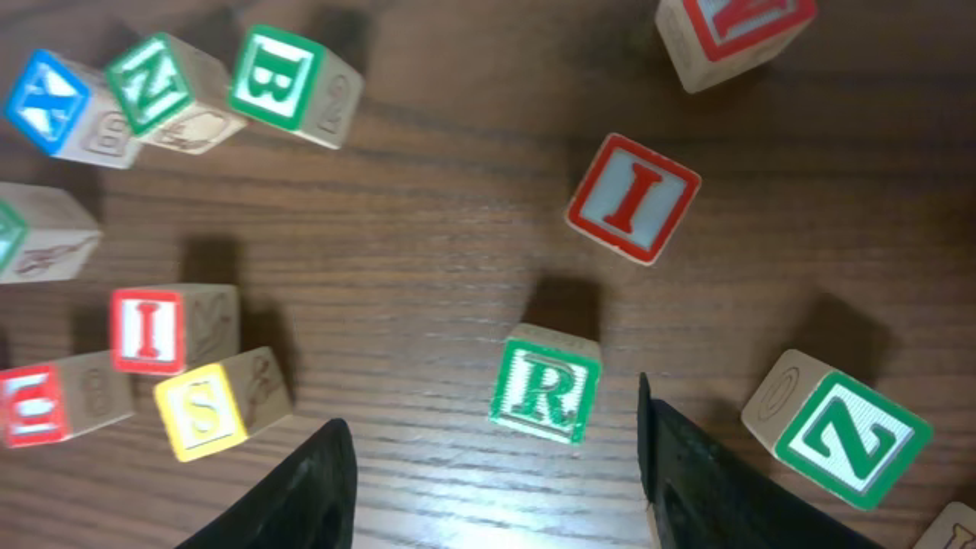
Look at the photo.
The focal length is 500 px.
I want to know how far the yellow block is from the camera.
The yellow block appears at a camera distance of 0.174 metres.
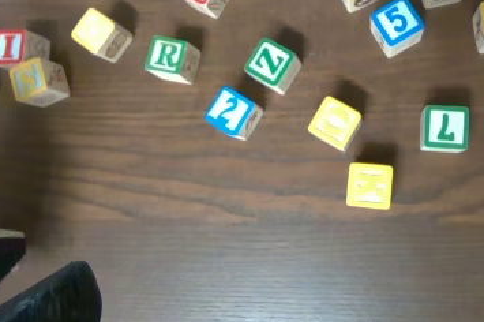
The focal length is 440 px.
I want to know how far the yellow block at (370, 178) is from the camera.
The yellow block at (370, 178) appears at a camera distance of 0.311 metres.
